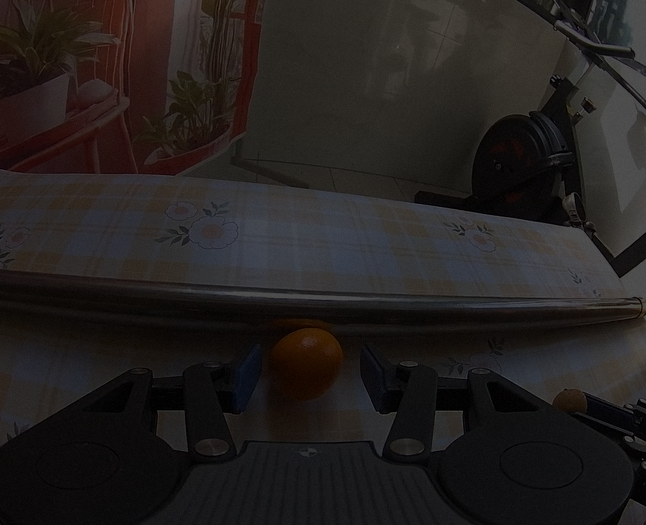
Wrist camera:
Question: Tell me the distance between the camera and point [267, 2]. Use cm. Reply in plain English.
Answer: The z-distance from the camera to point [267, 2] is 81.9 centimetres.

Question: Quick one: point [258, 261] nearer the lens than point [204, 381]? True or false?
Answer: False.

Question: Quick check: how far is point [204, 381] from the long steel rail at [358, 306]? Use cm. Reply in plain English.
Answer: Measured in 3D, the distance from point [204, 381] to the long steel rail at [358, 306] is 11.3 centimetres.

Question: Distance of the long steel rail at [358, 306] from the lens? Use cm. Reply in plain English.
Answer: The depth at the long steel rail at [358, 306] is 18.7 centimetres.

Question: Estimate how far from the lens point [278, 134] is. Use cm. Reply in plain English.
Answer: By my estimate, point [278, 134] is 116.4 centimetres from the camera.

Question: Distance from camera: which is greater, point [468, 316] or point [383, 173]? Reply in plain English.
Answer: Given point [468, 316] and point [383, 173], the farther one from the lens is point [383, 173].

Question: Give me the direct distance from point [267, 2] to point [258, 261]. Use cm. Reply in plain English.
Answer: As the crow flies, point [267, 2] to point [258, 261] is 103.2 centimetres.

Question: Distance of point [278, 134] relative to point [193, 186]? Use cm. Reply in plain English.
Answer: Point [193, 186] and point [278, 134] are 96.8 centimetres apart.

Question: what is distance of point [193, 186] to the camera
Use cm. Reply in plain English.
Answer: Measured from the camera, point [193, 186] is 28.5 centimetres away.

